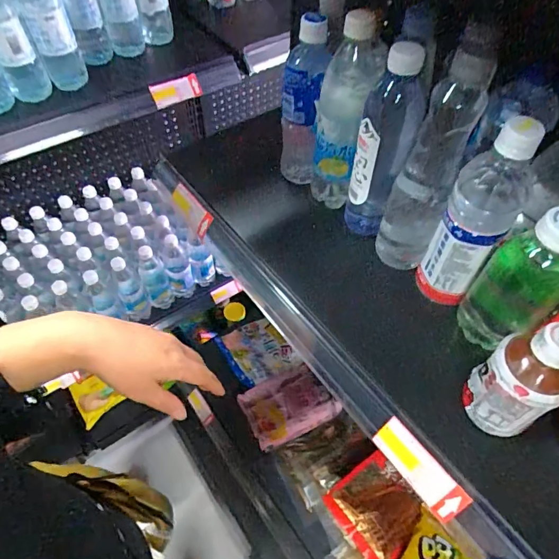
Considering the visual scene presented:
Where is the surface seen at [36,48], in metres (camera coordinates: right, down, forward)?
(-0.430, -0.407, 0.738)

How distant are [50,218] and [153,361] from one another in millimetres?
930

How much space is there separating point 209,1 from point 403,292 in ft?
3.069

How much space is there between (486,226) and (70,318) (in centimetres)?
38.9

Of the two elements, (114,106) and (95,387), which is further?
(95,387)

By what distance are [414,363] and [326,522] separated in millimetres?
466

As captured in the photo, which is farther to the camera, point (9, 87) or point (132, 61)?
point (132, 61)

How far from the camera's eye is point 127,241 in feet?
3.660

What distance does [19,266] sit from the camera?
1.017 m

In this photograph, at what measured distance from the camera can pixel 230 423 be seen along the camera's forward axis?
1.001m

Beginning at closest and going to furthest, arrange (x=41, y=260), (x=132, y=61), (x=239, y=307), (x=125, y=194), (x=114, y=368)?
(x=114, y=368) < (x=132, y=61) < (x=41, y=260) < (x=125, y=194) < (x=239, y=307)

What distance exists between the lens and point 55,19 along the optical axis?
0.699 m

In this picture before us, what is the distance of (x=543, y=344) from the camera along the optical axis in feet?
1.037

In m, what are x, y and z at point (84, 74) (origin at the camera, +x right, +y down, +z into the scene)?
(-0.389, -0.409, 0.837)

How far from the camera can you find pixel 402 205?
0.476 m

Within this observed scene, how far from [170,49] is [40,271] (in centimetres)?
61.3

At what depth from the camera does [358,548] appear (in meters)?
0.808

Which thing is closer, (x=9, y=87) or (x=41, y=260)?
(x=9, y=87)

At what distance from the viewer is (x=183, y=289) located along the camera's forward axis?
3.857ft

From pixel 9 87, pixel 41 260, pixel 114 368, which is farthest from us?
pixel 41 260

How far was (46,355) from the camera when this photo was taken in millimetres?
364

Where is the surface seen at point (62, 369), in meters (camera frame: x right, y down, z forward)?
(-0.192, 0.079, 0.370)

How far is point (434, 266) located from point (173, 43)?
2.648ft
